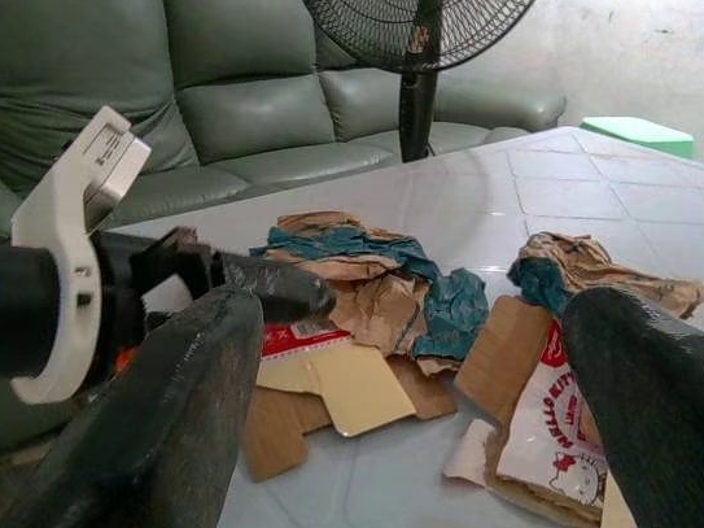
- depth reading for the spot at [333, 363]: 28 centimetres
- the Hello Kitty wrapper at pixel [552, 420] camera range: 25 centimetres
- the spot at [130, 374] camera distance: 7 centimetres
- the spot at [424, 103] depth (from camera): 89 centimetres
- camera proximity the spot at [189, 432] vs the spot at [68, 170]: the spot at [189, 432]
- the spot at [130, 374] to the Hello Kitty wrapper at pixel [552, 420] straight line: 23 centimetres
- closer to viewer the spot at [83, 188] vs the spot at [215, 384]: the spot at [215, 384]
